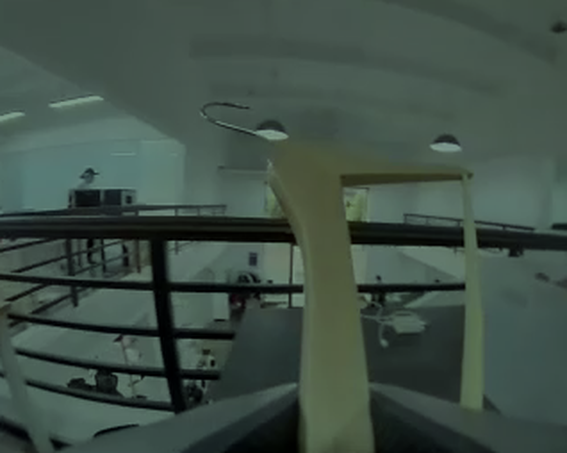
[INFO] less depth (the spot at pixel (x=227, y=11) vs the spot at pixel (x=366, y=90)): The spot at pixel (x=227, y=11).
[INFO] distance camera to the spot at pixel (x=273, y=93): 16.9 feet.
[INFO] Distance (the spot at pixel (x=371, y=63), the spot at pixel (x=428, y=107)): 6.0 feet.
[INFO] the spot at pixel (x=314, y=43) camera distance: 12.1 feet.
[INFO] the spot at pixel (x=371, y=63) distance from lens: 12.9 feet.
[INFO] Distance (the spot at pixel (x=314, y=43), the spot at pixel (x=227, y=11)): 4.4 feet.
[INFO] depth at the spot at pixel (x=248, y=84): 16.1 feet.
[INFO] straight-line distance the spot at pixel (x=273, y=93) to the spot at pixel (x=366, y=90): 5.9 feet.
